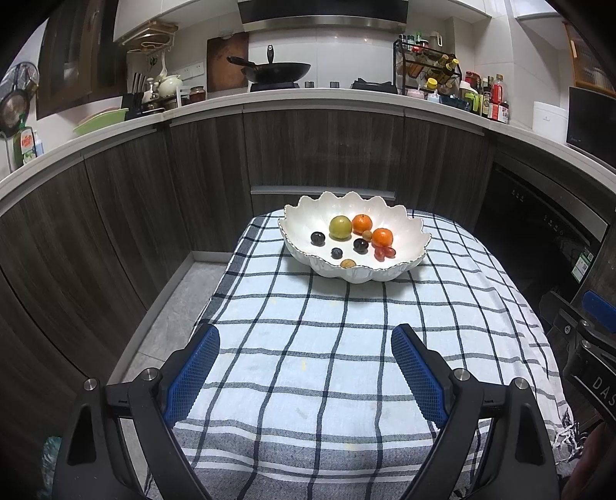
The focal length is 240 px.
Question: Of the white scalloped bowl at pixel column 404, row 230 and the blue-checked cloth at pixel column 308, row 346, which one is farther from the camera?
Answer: The white scalloped bowl.

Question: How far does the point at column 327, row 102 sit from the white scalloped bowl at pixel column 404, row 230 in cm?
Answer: 55.2 cm.

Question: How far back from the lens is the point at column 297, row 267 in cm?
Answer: 42.5 cm.

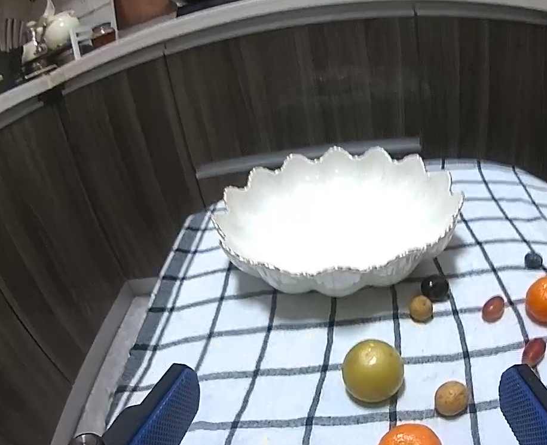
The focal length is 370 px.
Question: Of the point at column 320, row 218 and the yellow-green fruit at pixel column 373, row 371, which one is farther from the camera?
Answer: The point at column 320, row 218.

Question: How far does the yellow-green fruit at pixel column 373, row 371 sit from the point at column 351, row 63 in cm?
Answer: 72.6 cm.

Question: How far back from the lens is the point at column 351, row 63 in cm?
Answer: 77.9 cm.

